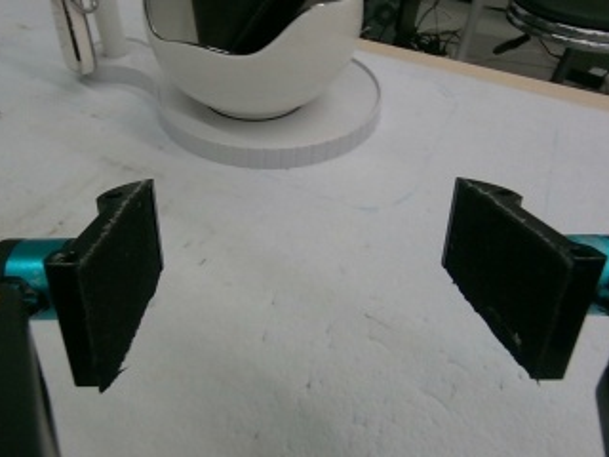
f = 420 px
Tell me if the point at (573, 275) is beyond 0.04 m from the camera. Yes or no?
yes
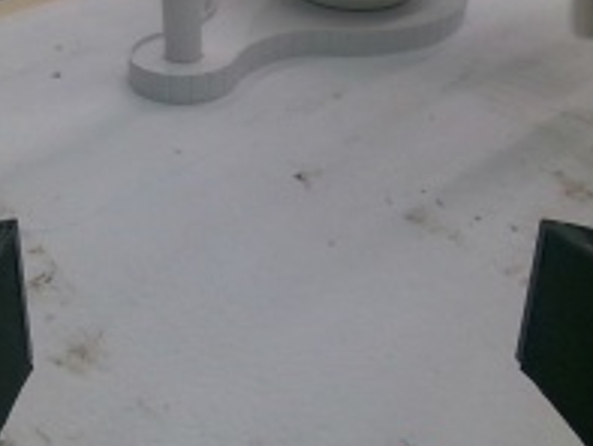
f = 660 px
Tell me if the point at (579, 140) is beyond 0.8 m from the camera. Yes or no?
no
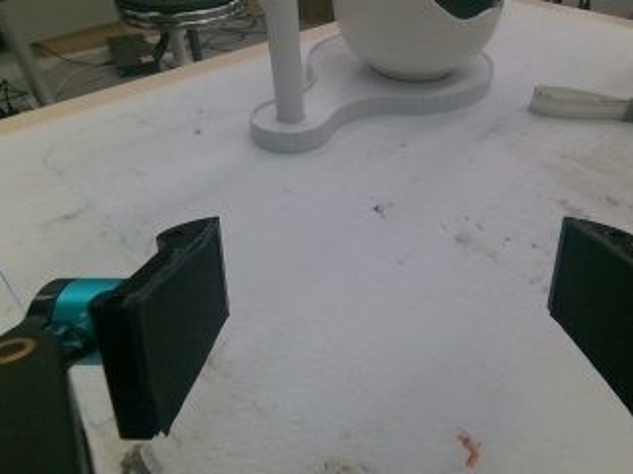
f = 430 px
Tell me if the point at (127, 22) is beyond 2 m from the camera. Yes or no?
no
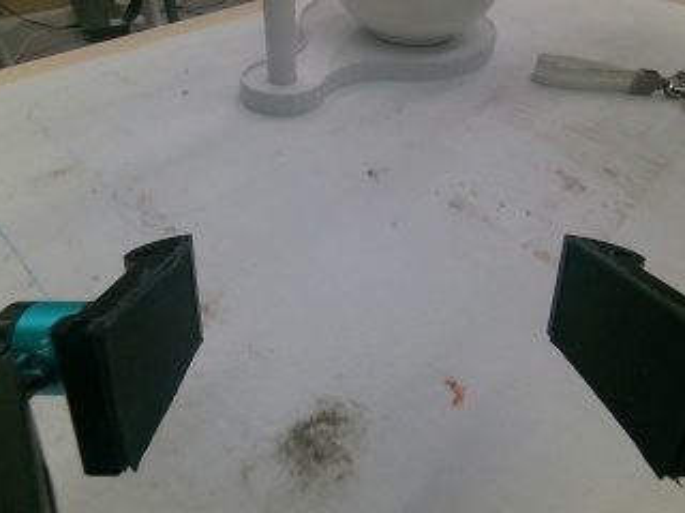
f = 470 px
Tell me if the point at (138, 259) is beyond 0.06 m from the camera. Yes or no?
yes
